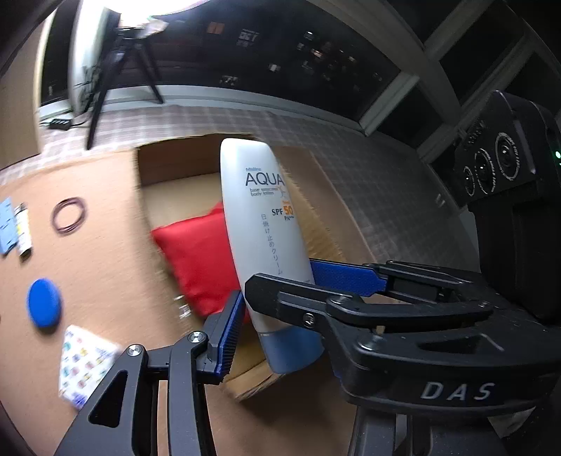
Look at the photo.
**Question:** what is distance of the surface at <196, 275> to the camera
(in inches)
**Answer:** The distance between the lens and the surface at <196, 275> is 6.7 inches.

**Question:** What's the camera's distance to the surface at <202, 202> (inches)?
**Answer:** The camera is separated from the surface at <202, 202> by 9.9 inches.

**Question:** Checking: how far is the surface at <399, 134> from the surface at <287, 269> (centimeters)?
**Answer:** As the crow flies, the surface at <399, 134> to the surface at <287, 269> is 111.8 centimeters.

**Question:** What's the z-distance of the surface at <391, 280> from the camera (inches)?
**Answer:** In camera coordinates, the surface at <391, 280> has a depth of 4.8 inches.

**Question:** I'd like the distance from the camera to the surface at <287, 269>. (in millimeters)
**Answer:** From where the picture was taken, the surface at <287, 269> is about 111 millimeters away.

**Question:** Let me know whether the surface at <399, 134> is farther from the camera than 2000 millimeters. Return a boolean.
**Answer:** False

